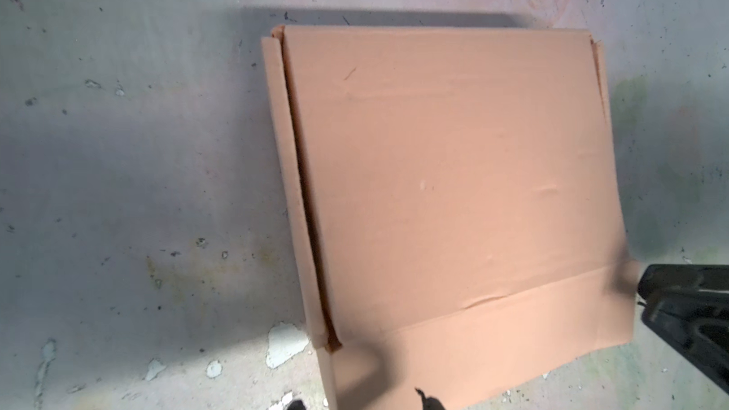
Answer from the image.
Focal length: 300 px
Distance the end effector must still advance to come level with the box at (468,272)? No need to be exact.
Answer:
Around 3 centimetres.
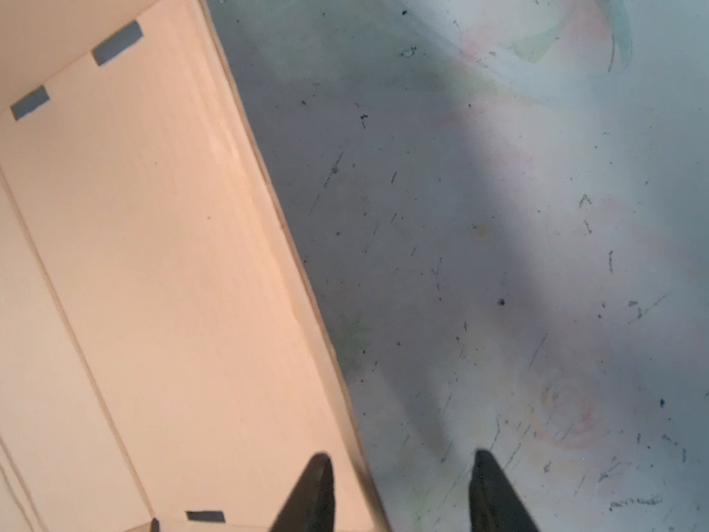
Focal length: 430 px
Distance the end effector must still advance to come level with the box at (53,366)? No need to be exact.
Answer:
Around 7 centimetres.
